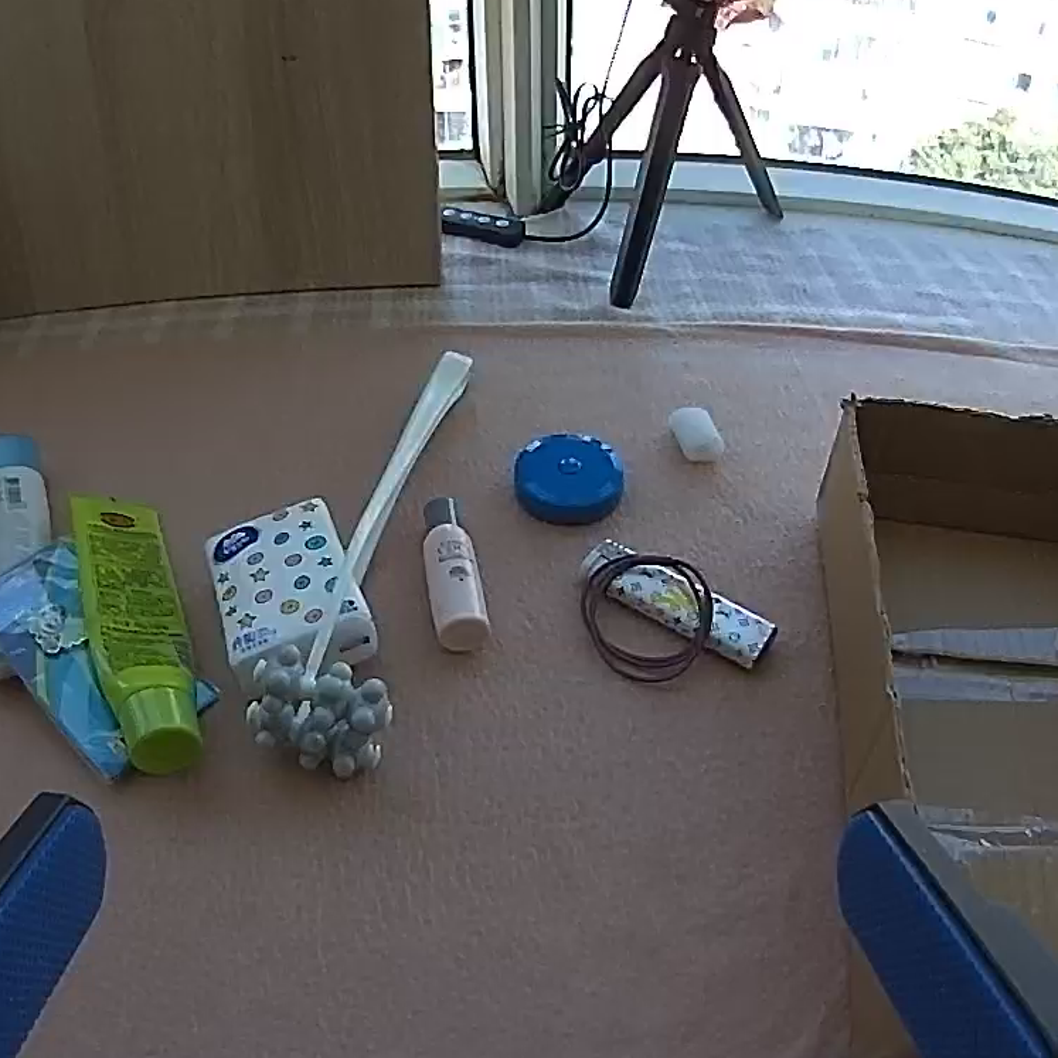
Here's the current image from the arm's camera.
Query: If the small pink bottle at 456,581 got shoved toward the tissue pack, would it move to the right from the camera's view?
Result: No
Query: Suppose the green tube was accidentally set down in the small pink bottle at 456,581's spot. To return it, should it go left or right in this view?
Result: Left
